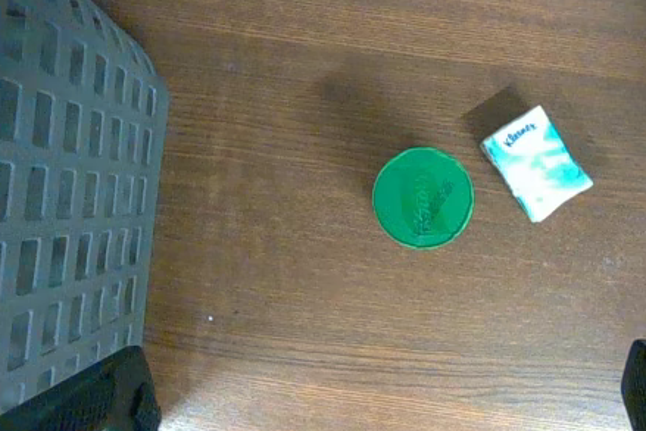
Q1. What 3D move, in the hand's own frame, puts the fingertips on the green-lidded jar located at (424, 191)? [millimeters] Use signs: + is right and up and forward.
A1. [+22, -59, +211]

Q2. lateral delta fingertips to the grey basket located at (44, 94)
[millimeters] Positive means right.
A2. -177

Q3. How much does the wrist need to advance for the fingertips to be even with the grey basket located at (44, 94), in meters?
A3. 0.170

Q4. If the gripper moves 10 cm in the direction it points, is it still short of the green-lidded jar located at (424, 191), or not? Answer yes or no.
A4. Yes.

